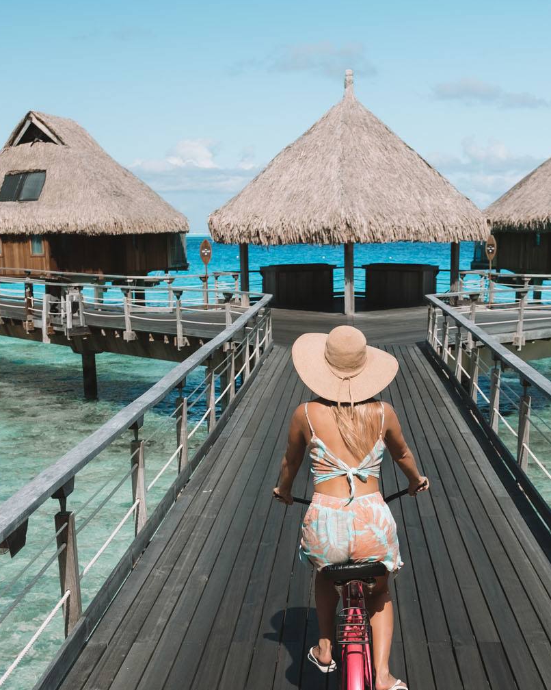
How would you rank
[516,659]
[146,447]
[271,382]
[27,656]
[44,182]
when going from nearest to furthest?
[516,659] → [27,656] → [271,382] → [146,447] → [44,182]

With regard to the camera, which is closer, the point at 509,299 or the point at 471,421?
the point at 471,421

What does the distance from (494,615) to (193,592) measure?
1.76 metres

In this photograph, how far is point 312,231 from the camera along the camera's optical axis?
19259mm

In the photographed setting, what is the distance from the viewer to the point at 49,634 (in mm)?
8992

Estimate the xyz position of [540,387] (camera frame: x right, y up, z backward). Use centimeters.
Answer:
(193, -31, -585)

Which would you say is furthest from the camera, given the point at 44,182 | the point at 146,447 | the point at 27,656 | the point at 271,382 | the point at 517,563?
the point at 44,182

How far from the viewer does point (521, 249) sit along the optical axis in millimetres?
27055

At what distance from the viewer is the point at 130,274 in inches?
1135

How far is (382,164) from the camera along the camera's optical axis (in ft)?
68.8

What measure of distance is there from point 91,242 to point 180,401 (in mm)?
22204

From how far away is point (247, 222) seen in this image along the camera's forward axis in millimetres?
20611

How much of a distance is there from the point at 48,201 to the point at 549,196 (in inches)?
618

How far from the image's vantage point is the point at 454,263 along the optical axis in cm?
2180

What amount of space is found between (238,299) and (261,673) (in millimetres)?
14024

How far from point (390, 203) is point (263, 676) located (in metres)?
17.1

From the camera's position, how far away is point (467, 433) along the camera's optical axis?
859 cm

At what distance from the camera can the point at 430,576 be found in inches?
197

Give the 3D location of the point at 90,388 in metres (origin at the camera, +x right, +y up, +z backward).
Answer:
(-4.44, -1.07, -20.22)

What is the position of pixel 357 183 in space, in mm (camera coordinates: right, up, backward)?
(1982, 3846, -19843)

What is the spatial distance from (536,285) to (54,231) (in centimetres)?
1536

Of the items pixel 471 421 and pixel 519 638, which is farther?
pixel 471 421
